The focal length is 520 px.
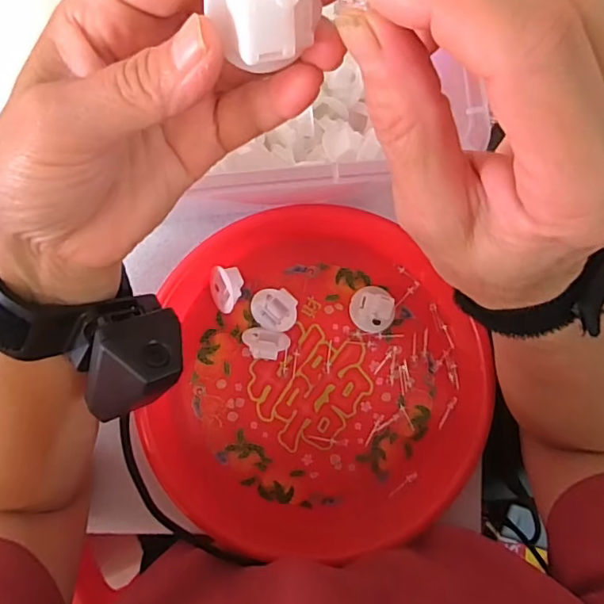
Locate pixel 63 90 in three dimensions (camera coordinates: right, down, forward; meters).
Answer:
(-0.069, -0.061, 0.149)

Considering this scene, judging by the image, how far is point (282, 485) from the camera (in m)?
0.373

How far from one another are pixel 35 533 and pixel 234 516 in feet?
0.417

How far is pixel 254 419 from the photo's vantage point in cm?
37.3

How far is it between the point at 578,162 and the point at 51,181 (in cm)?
14.6

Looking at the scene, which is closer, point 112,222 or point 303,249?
point 112,222

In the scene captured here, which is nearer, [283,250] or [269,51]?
[269,51]

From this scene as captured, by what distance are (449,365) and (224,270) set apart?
0.577 feet

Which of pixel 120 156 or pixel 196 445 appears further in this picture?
pixel 196 445

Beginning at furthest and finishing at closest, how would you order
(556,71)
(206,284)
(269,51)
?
1. (206,284)
2. (269,51)
3. (556,71)

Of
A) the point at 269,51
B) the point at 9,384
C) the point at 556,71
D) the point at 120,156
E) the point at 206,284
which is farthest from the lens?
the point at 206,284

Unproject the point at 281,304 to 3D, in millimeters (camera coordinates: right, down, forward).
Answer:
(-14, 2, 361)

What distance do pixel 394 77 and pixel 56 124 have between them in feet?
0.320

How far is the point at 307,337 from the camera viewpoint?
1.229ft

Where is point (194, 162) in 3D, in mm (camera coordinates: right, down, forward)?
(-40, -52, 193)

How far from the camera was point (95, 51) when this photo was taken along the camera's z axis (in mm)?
164

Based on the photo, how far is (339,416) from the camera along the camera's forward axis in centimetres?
37.5

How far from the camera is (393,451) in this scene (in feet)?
1.234

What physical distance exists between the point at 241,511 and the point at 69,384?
0.174 m

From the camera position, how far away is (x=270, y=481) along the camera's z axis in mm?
373

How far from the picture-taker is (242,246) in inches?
14.46

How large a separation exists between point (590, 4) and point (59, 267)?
0.186 m

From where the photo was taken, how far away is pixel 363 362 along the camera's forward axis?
1.230 feet
